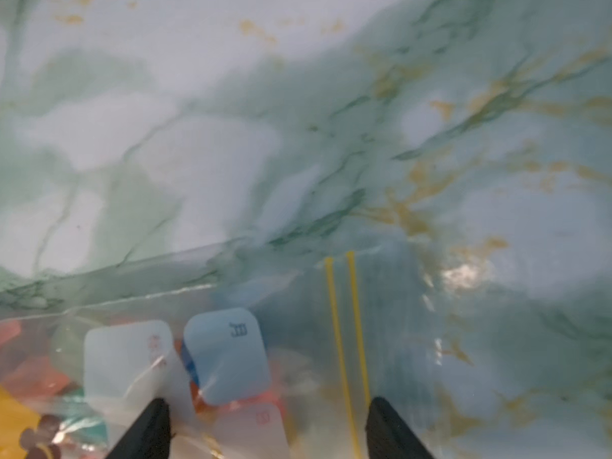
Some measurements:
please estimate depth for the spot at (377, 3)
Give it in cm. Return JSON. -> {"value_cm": 7.9}
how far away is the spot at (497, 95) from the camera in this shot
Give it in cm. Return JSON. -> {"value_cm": 8.2}
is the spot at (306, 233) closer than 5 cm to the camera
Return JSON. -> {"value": false}
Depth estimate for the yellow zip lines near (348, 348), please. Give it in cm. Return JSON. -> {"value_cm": 9.9}
